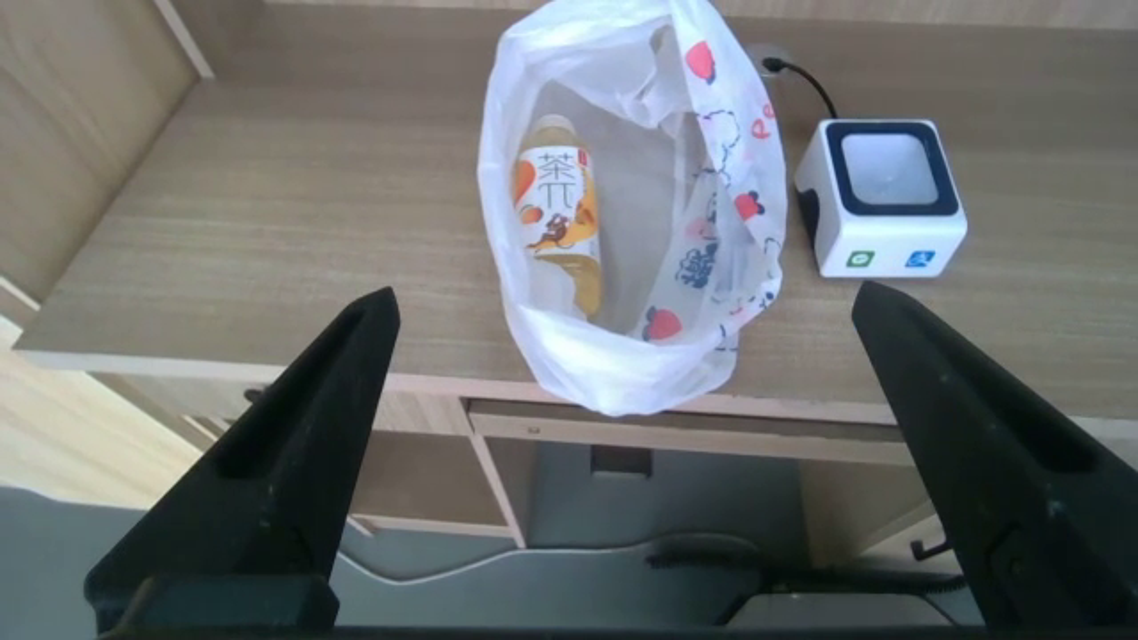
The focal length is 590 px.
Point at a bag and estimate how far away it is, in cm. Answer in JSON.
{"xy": [633, 64], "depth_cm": 49.9}
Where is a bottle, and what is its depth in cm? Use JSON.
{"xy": [555, 189], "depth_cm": 42.7}
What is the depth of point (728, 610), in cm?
99.3
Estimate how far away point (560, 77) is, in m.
0.51
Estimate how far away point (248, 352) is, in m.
0.42
